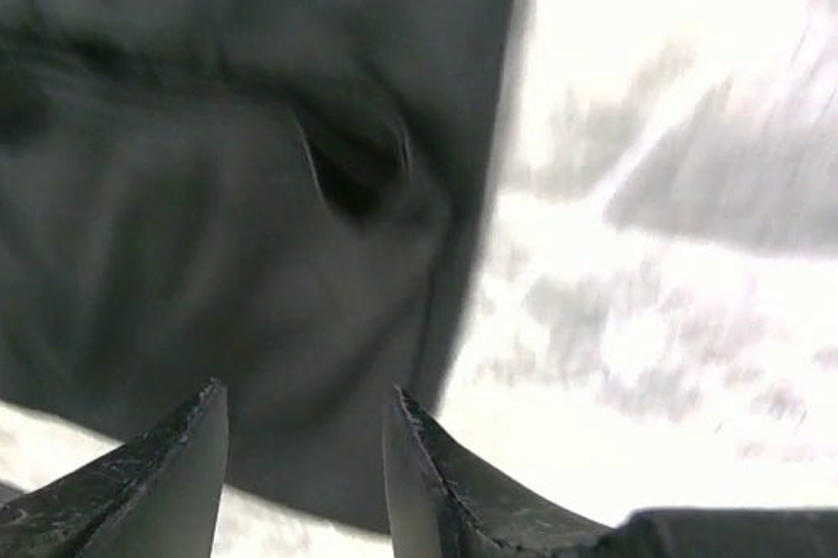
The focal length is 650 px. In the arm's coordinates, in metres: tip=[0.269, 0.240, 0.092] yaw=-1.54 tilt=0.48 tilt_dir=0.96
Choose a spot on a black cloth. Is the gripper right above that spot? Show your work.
Black cloth: pixel (211, 139)
Spot straight below the gripper: (399, 259)
Error right in the image ≈ -0.063 m
Error up in the image ≈ 0.032 m
Image right, in the arm's axes = (cos(yaw), sin(yaw)) = (cos(-1.54), sin(-1.54)) = (0.031, -1.000)
Image up, in the arm's axes = (-sin(yaw), cos(yaw)) = (1.000, 0.031)
Move = error right × image right + error up × image up = -0.063 × (0.031, -1.000) + 0.032 × (1.000, 0.031) = (0.030, 0.064) m
New position = tip + move = (0.269, 0.240) + (0.030, 0.064) = (0.299, 0.304) m
Distance to move = √(0.030² + 0.064²) = 0.071 m
Lined up (within 0.02 m)? 0.071 ≥ 0.02, so no
